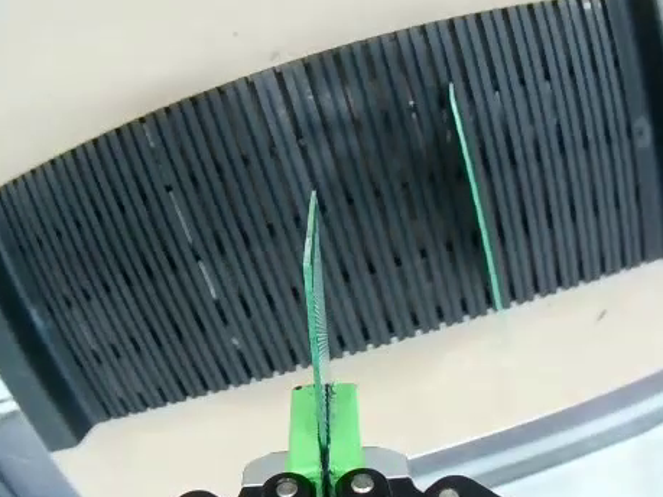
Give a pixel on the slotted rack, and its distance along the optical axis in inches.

[181, 289], 12 inches

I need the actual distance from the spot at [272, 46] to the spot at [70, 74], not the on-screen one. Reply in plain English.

The distance from the spot at [272, 46] to the spot at [70, 74] is 5 inches.

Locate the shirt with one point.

I can't spot any shirt.

